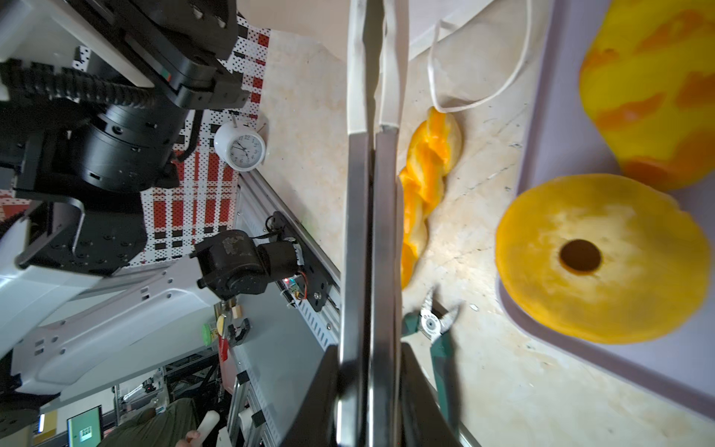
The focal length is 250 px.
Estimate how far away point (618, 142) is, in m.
0.137
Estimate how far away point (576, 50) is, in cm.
16.9
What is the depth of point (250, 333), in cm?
66.4
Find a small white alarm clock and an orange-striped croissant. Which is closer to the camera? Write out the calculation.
Small white alarm clock: at (240, 146), depth ≈ 48.9 cm
Orange-striped croissant: at (658, 89), depth ≈ 12.2 cm
Compare the depths: 12.2 < 48.9
Closer to the camera: orange-striped croissant
